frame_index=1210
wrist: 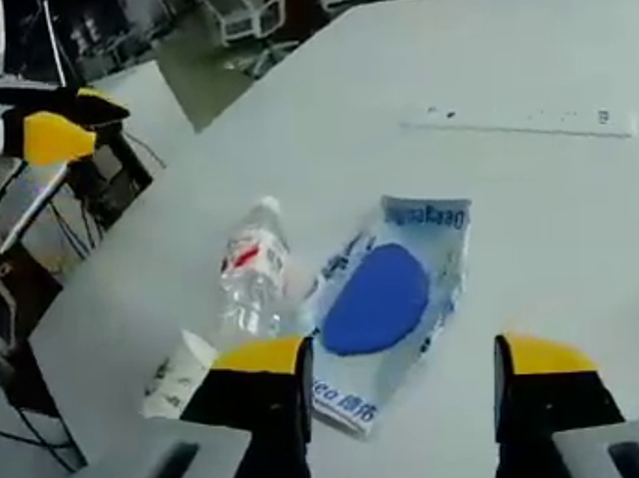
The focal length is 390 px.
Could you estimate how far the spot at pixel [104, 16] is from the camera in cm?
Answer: 417.4 centimetres
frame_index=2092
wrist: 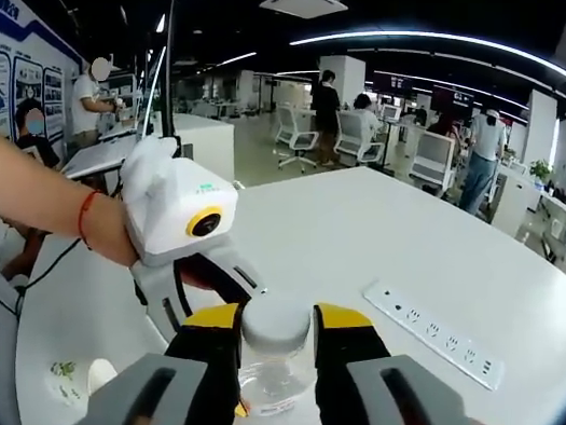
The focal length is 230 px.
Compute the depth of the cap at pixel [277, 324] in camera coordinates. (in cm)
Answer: 9.7 centimetres
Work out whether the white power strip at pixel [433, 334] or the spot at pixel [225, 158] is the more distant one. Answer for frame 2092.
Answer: The spot at pixel [225, 158]
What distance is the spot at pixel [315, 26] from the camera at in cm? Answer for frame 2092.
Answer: 345.4 centimetres
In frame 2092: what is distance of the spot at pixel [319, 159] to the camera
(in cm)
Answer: 334.4 centimetres
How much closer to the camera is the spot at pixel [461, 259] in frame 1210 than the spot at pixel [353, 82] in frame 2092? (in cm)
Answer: 417.0 centimetres
